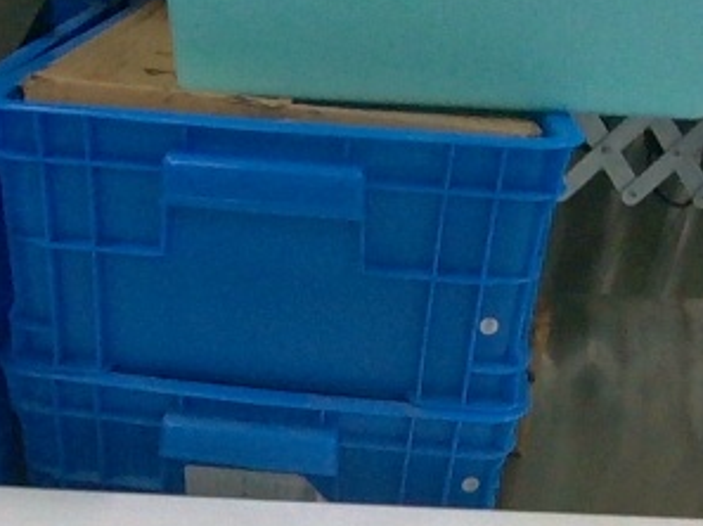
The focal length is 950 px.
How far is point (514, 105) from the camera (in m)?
0.532
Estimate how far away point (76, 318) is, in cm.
54.7
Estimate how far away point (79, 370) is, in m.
0.556
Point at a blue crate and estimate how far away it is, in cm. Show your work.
Position in the image: (107, 430)
Edge pixels: (19, 422), (503, 463)
Apparent size = √((503 - 19)² + (463 - 422)²) = 486 px
Actual size ≈ 29.4 cm
Depth = focal length × actual size / apparent size = 950 × 29.4 / 486 = 57.5 cm
